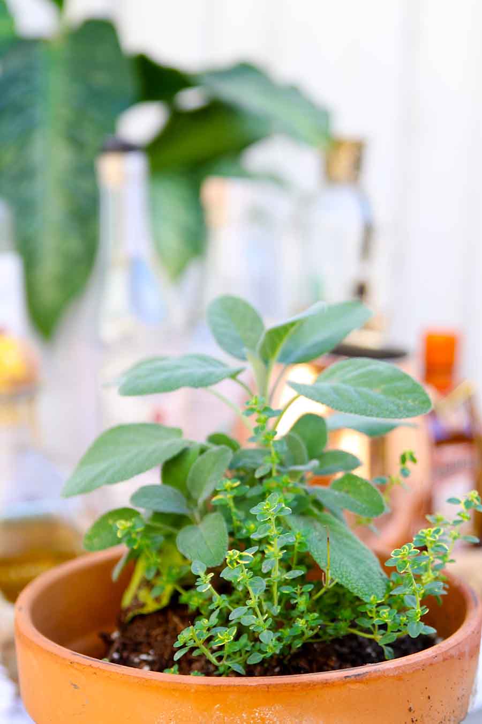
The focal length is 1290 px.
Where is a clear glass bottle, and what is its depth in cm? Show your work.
Location: (128, 300)
Endpoints: (123, 141), (123, 500)
Apparent size = 500 − 141 = 359 px
Real size ≈ 33.3 cm
Distance = focal length × real size / apparent size = 1290 × 33.3 / 359 = 119.7 cm
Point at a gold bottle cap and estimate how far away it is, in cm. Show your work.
Location: (344, 160)
Endpoints: (338, 182), (349, 139)
Apparent size = √((349 − 338)² + (182 − 139)²) = 44 px
Real size ≈ 3.8 cm
Distance = focal length × real size / apparent size = 1290 × 3.8 / 44 = 111.4 cm
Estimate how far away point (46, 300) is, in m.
1.147
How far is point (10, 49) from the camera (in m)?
1.130
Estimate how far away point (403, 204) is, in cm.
152.7
